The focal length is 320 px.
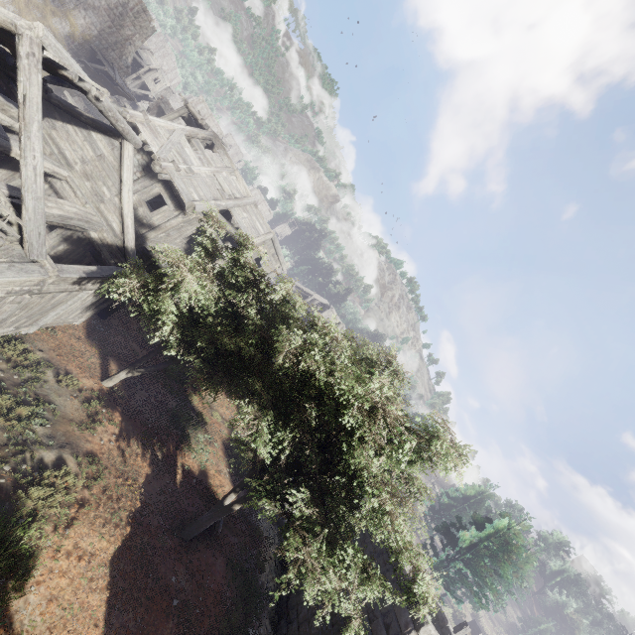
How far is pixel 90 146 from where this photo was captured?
12000 mm

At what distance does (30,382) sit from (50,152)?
8453 millimetres

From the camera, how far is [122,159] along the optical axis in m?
12.1

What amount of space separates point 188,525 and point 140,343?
9.84 metres

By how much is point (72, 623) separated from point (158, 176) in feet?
50.2

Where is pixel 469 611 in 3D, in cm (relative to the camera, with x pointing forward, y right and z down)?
(3959, 1899, 3669)

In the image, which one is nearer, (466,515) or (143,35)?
(143,35)

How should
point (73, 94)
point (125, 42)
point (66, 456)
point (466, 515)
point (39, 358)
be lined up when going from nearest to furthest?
1. point (66, 456)
2. point (39, 358)
3. point (125, 42)
4. point (73, 94)
5. point (466, 515)

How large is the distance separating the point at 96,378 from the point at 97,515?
5.30 meters

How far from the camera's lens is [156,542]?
8.59 metres

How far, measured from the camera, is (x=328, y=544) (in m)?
7.03

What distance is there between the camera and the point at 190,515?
10461 millimetres

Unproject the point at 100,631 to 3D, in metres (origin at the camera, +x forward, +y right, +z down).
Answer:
(6.44, -4.40, 6.37)

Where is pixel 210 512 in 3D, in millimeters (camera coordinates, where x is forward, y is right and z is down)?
(9695, -3257, 5954)

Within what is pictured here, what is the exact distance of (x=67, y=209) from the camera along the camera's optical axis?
409 inches

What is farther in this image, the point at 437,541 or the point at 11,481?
the point at 437,541

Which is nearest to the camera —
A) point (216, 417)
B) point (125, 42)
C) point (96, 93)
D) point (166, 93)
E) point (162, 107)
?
point (96, 93)

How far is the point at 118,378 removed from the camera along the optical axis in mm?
11641

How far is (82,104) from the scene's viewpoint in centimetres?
2917

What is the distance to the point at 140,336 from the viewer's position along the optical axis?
55.5 feet

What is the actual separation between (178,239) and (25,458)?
13.9 meters

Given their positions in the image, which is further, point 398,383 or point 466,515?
point 466,515

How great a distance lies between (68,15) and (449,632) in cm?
4360
